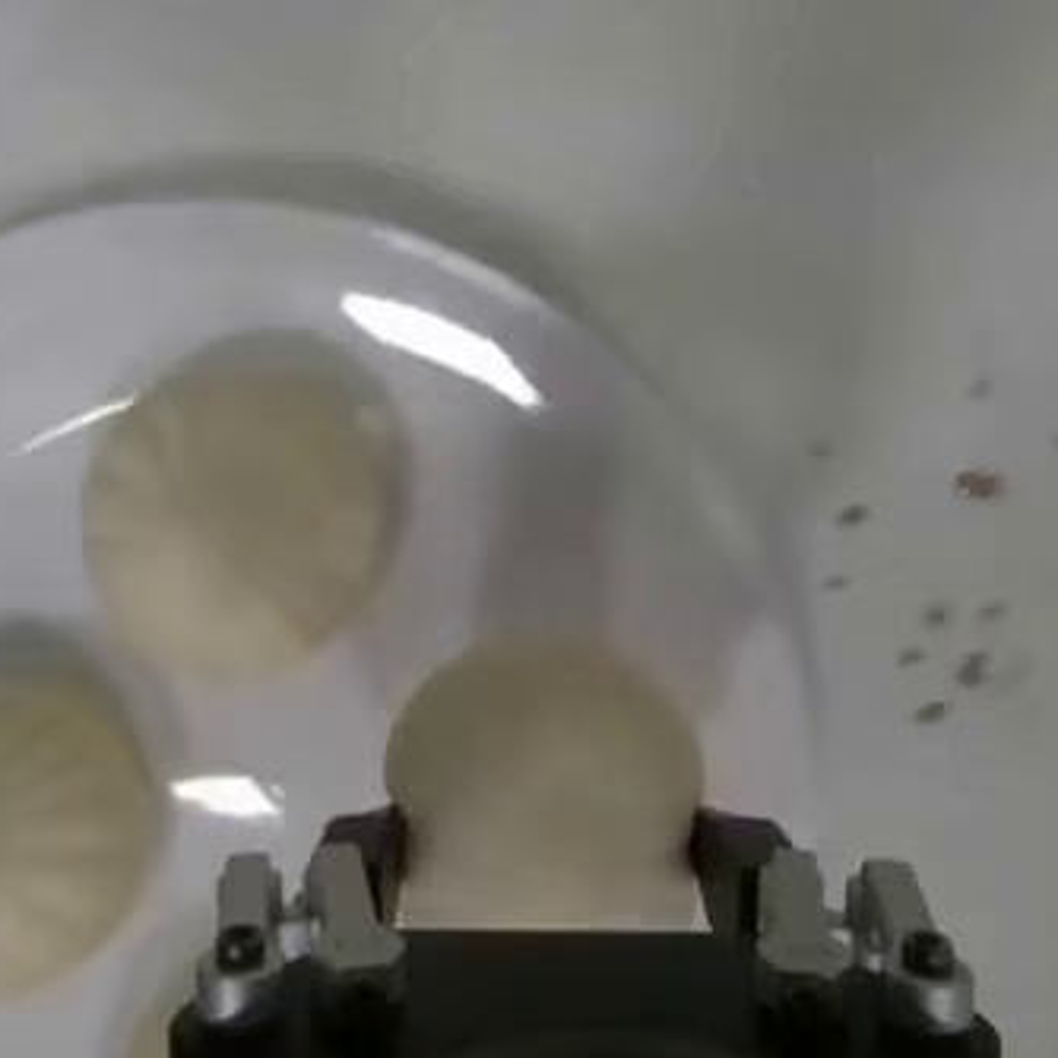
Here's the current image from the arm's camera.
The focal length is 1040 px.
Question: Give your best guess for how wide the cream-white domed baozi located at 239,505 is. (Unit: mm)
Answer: 96 millimetres

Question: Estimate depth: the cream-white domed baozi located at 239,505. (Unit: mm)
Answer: 326 millimetres

